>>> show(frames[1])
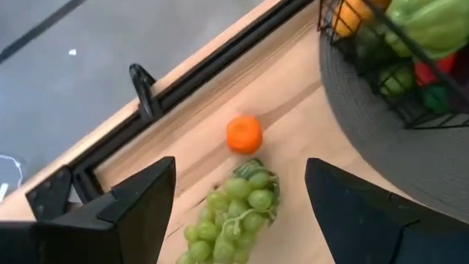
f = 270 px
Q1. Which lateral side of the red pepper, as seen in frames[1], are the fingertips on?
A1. left

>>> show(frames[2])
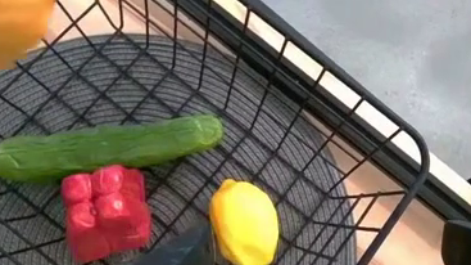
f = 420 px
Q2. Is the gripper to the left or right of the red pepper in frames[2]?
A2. right

